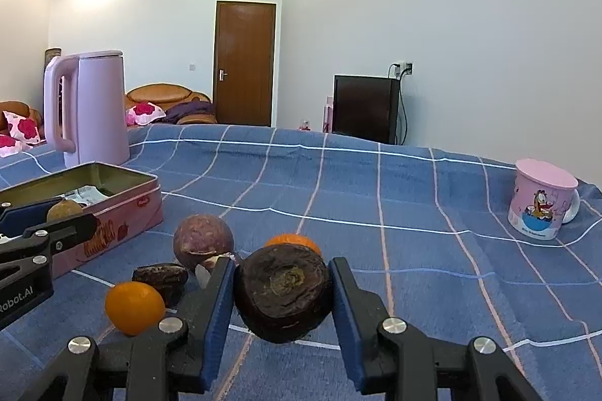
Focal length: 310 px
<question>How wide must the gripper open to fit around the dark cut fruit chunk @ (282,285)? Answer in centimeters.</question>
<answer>Close to 3.5 cm.</answer>
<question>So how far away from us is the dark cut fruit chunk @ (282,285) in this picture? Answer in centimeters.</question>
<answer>Depth: 10.5 cm.</answer>
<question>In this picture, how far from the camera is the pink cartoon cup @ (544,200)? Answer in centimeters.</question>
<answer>28.3 cm or so.</answer>
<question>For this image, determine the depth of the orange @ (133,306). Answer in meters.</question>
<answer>That's 0.160 m.</answer>
